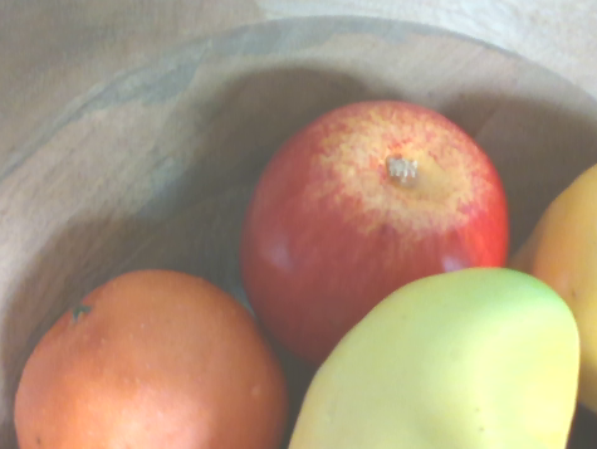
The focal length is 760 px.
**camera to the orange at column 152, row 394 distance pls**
19.0 cm

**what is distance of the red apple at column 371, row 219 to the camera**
19.6 cm

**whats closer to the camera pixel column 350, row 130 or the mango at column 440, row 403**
the mango at column 440, row 403

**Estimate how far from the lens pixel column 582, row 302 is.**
19.2 cm

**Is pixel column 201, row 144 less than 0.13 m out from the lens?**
no

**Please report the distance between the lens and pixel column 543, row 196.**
25.3 cm

